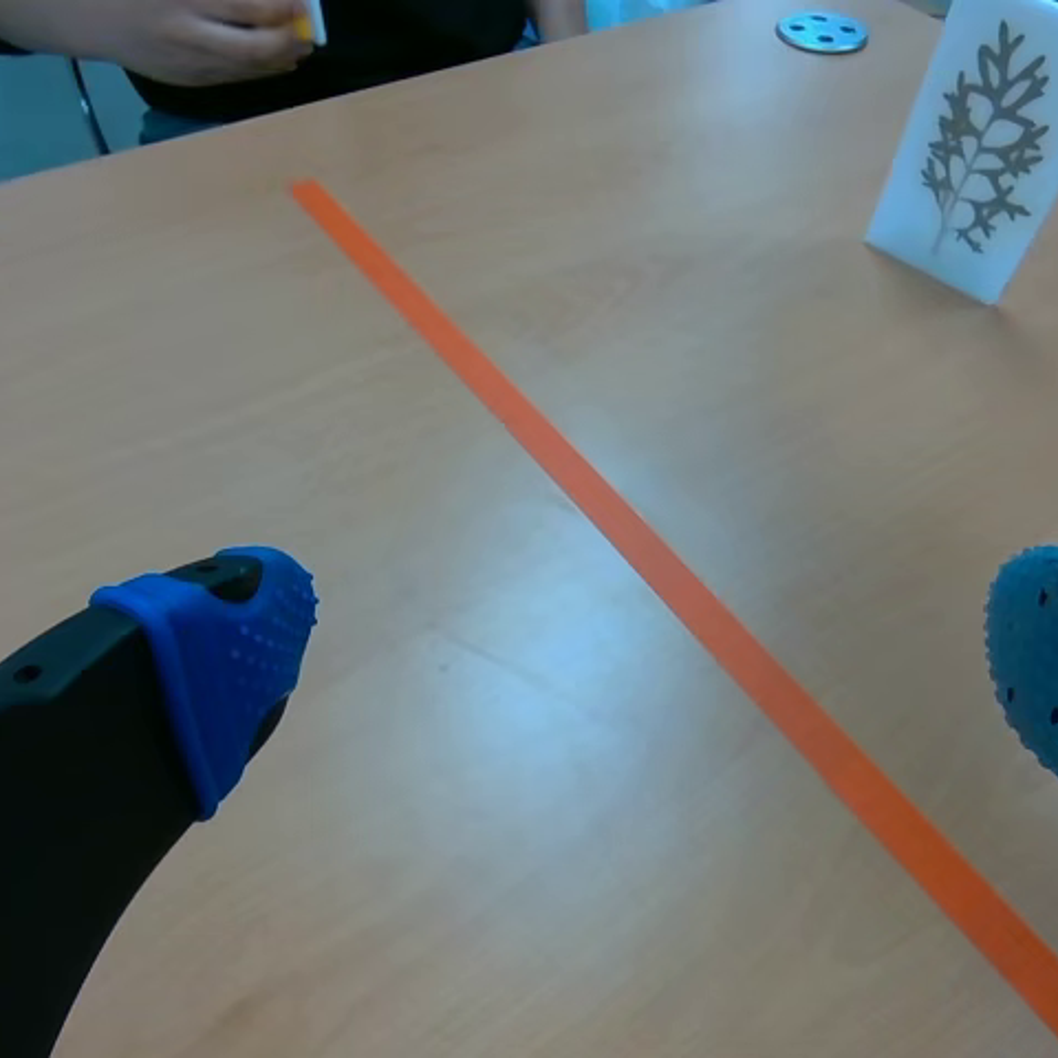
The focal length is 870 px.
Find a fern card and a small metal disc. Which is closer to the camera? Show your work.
Fern card: at (1023, 78), depth: about 42.9 cm
Small metal disc: at (812, 31), depth: about 69.7 cm
Depths: 42.9 < 69.7
Closer to the camera: fern card
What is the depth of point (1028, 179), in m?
0.449
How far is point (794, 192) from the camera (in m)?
0.552
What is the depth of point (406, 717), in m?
0.321
